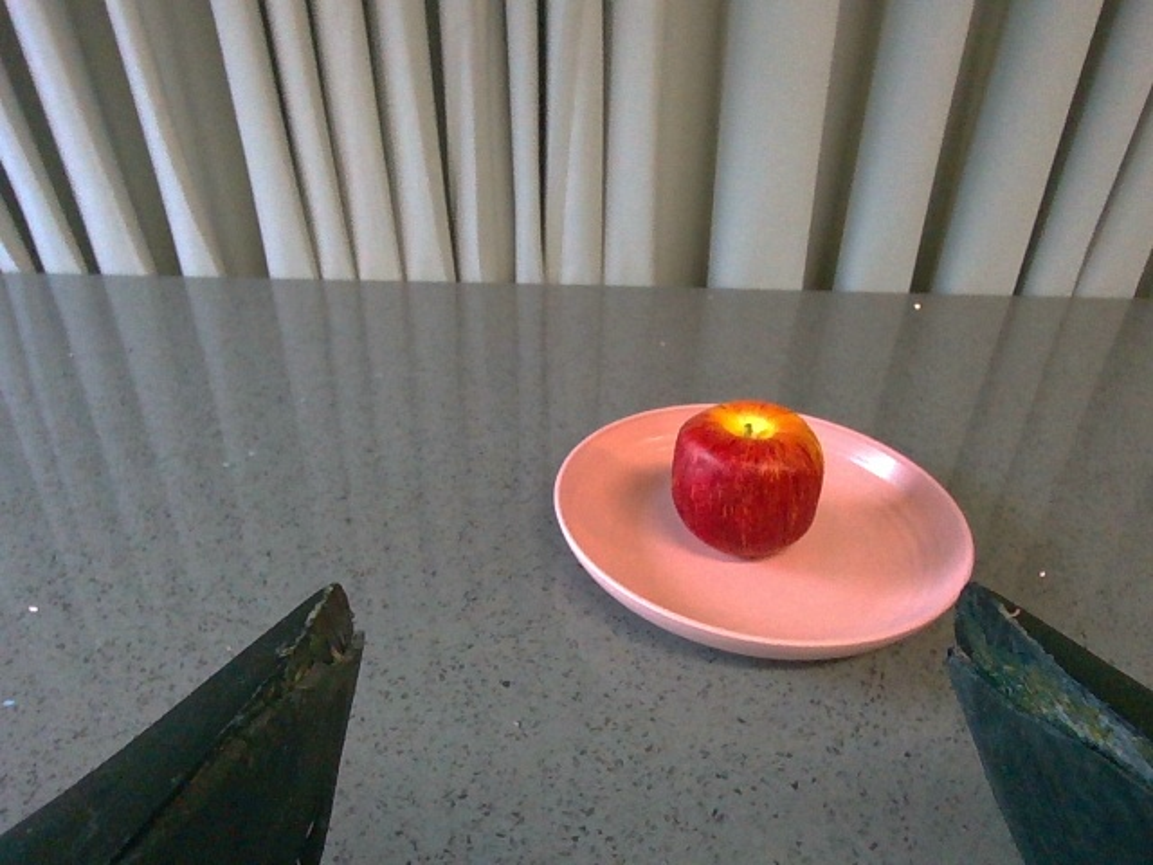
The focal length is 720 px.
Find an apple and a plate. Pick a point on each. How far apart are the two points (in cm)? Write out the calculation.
Apple: at (748, 476), depth: about 30.3 cm
Plate: at (847, 577), depth: about 32.9 cm
Gap in the image plane: about 7.0 cm
Depth gap = 32.9 - 30.3 = 2.6 cm
Total distance = sqrt(gap in the image plane^2 + depth gap^2) = sqrt(7.0^2 + 2.6^2) = 7.5 cm
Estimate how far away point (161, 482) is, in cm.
40.1
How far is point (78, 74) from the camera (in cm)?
64.2
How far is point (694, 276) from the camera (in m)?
0.75
